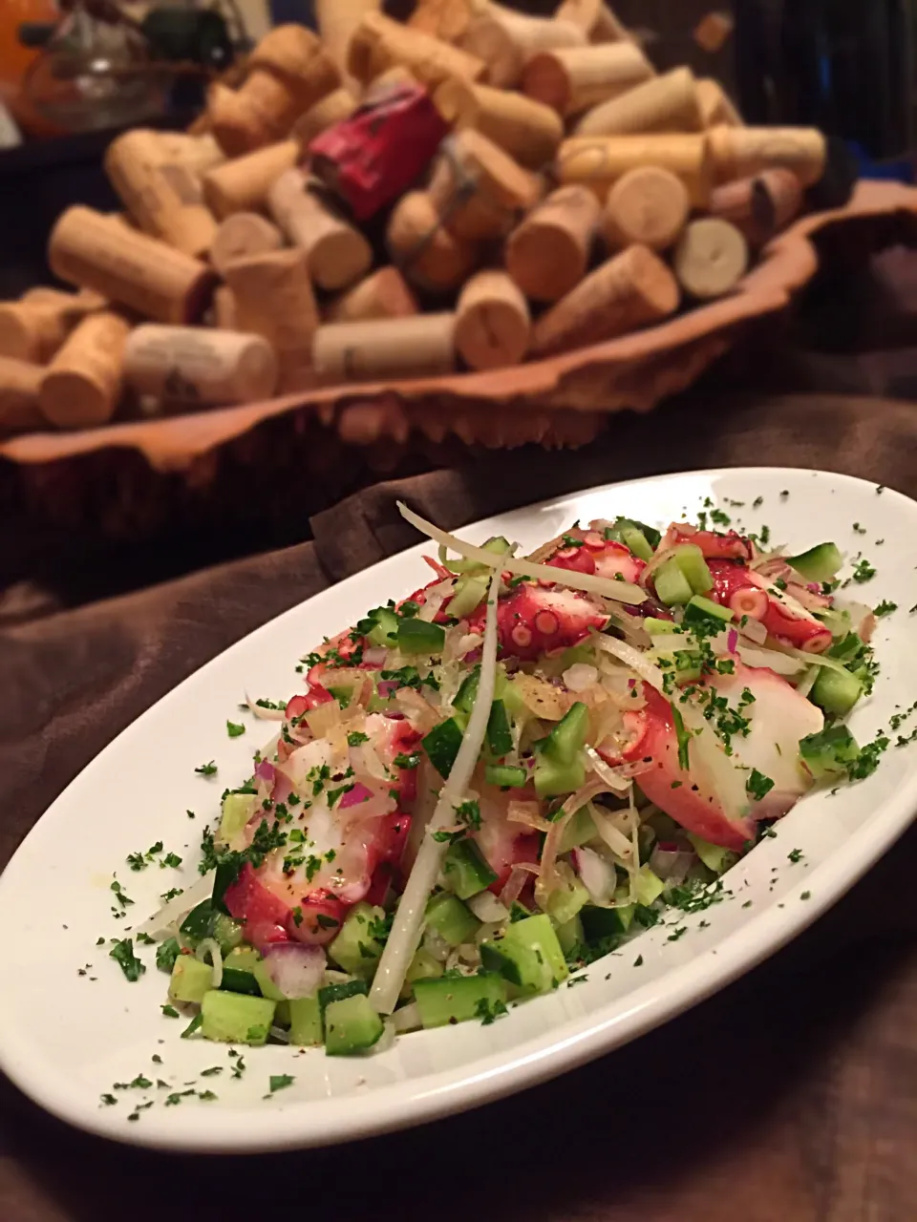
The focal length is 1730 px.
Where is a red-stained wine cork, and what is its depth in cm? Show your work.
Pixel: (129, 266)
Opposite edges: (52, 232), (206, 304)
Size in pixels = √((206 − 52)² + (304 − 232)²) = 170 px
Real size ≈ 4.2 cm
Depth = focal length × real size ÷ size in pixels = 1730 × 4.2 ÷ 170 = 42.7 cm
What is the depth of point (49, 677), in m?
0.346
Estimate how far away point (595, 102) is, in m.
0.431
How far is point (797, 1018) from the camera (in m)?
0.231
